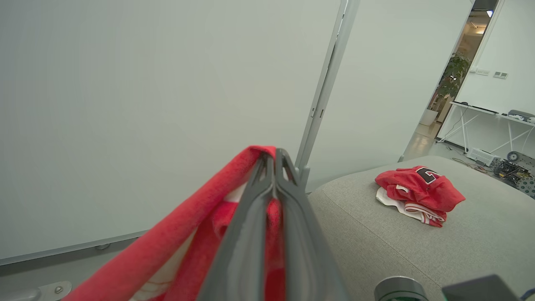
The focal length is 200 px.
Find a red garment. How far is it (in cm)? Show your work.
Location: (429, 191)
Edge pixels: (414, 203), (428, 168)
Size in pixels = √((428 - 414)² + (203 - 168)²) = 38 px
Physical size ≈ 9.1 cm
Depth = focal length × physical size / size in pixels = 200 × 9.1 / 38 = 47.9 cm
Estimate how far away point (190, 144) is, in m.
0.565
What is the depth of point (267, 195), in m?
0.077
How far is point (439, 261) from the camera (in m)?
0.380
